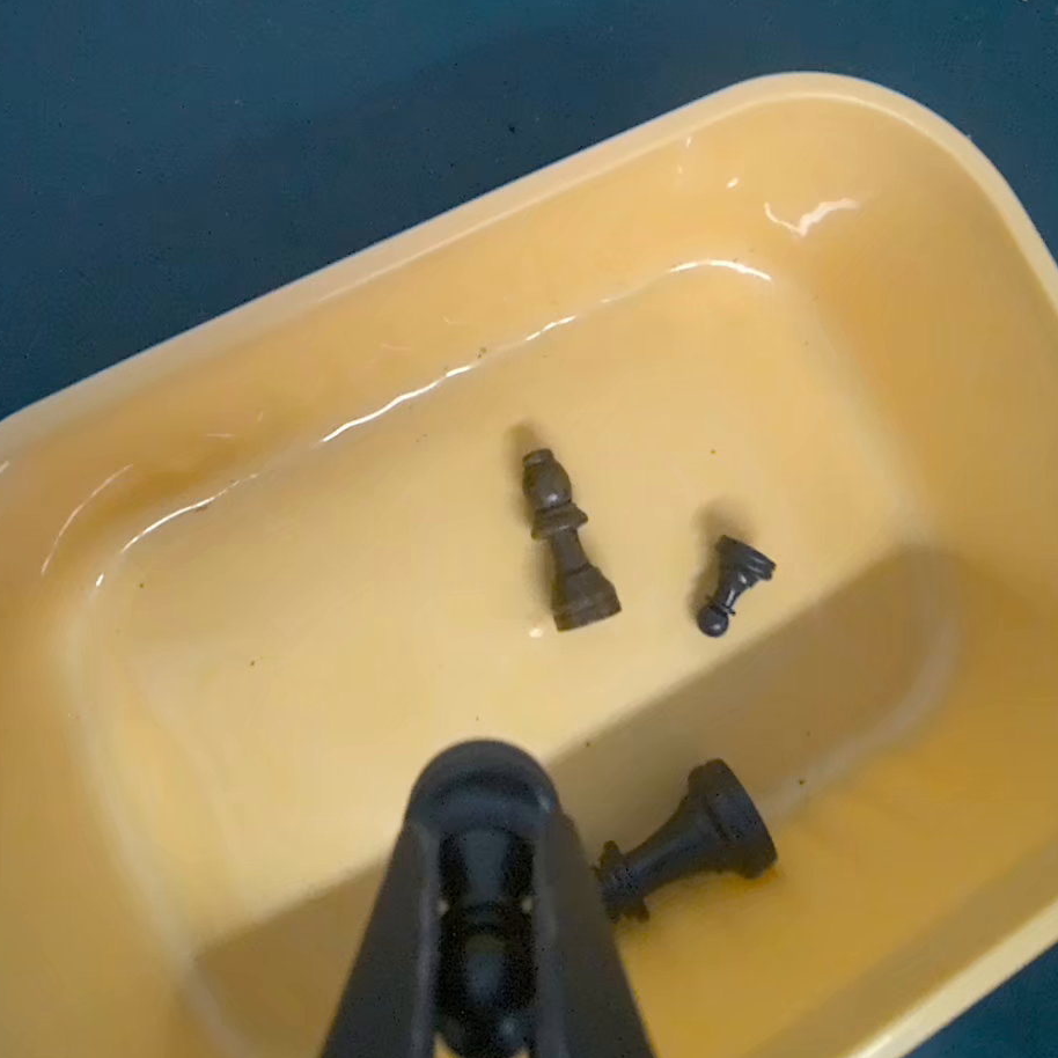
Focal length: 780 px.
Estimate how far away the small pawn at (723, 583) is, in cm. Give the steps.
True size ≈ 2.2 cm
Edge pixels: (696, 617), (753, 547)
Size in pixels = √((753 − 696)² + (617 − 547)²) = 90 px
Distance from the camera = focal length × true size / size in pixels = 780 × 2.2 / 90 = 19.1 cm
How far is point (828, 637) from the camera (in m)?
0.205
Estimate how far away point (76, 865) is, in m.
0.170
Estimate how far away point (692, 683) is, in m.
0.201
